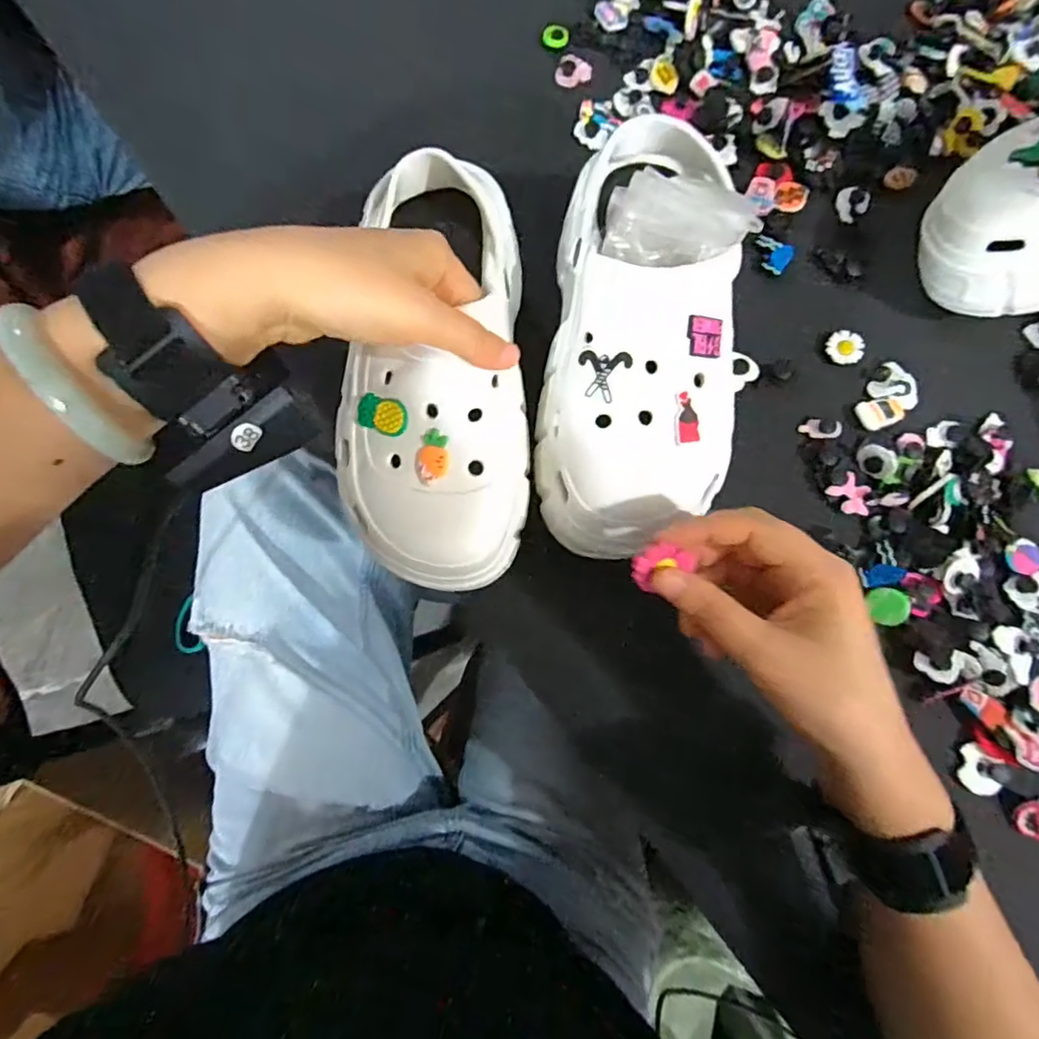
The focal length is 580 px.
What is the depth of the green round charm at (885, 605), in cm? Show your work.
Edges: (866, 605), (912, 605)
Actual span ≈ 2.8 cm
Span in pixels = 912 - 866 = 46 px
Distance from the camera = focal length × actual span / span in pixels = 580 × 2.8 / 46 = 35.3 cm
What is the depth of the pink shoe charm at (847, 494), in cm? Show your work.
Edges: (833, 483), (867, 516)
Actual span ≈ 3.0 cm
Span in pixels = √((867 - 833)² + (516 - 483)²) = 47 px
Distance from the camera = focal length × actual span / span in pixels = 580 × 3.0 / 47 = 37.0 cm
